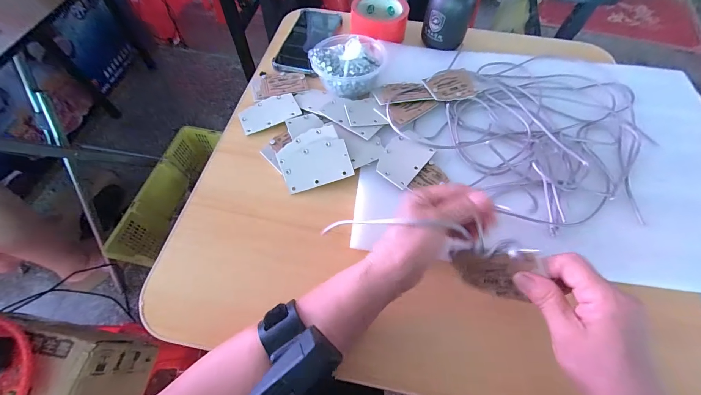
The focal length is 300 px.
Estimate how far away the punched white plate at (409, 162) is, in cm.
38.5
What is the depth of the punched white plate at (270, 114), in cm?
43.5
